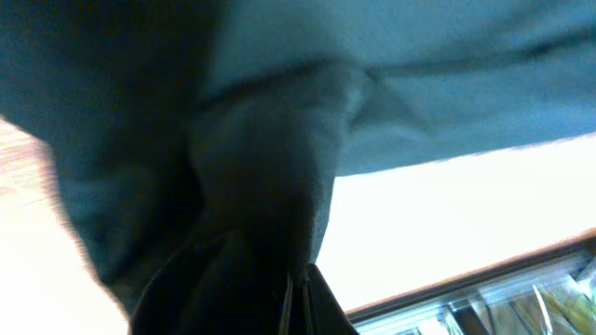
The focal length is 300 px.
Input: What is the current distance between the fingertips and the garment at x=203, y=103?
Output: 9.8 centimeters, roughly.
